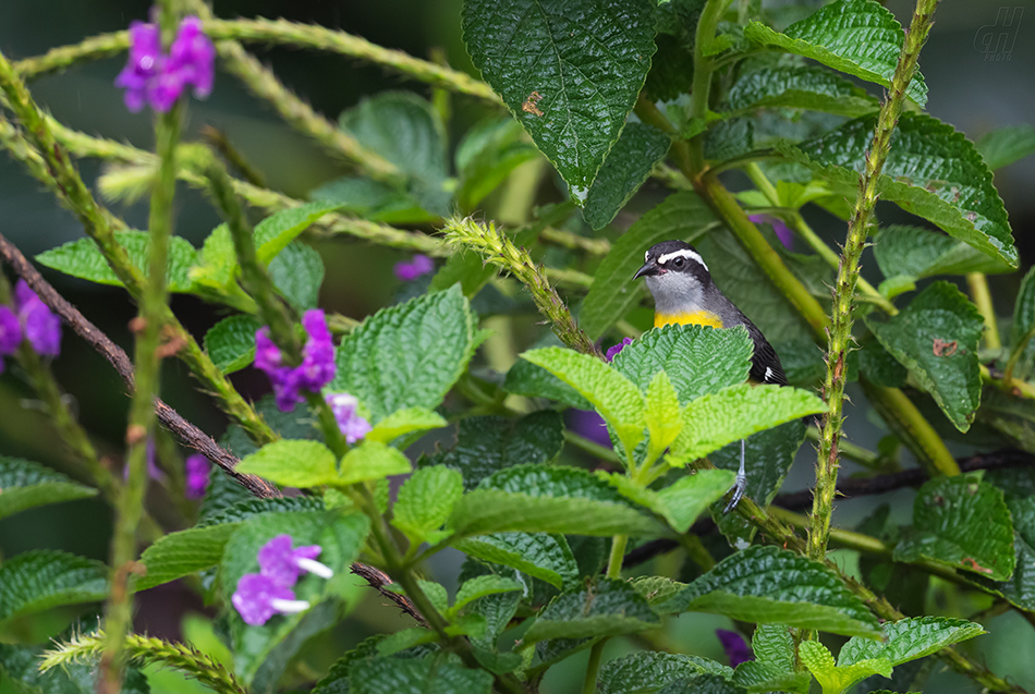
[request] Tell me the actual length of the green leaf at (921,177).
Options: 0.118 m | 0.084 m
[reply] 0.084 m
